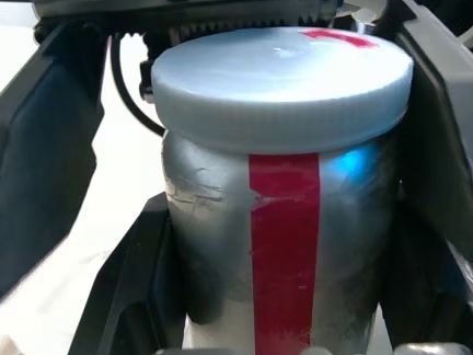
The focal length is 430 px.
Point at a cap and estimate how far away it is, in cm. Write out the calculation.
Location: (287, 89)
Edges: (153, 90), (408, 90)
Apparent size = 408 - 153 = 255 px
Actual size ≈ 5.3 cm
Distance = focal length · actual size / apparent size = 430 · 5.3 / 255 = 8.9 cm
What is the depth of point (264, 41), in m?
0.107
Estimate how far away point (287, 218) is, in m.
0.087
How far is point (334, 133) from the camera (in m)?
0.081
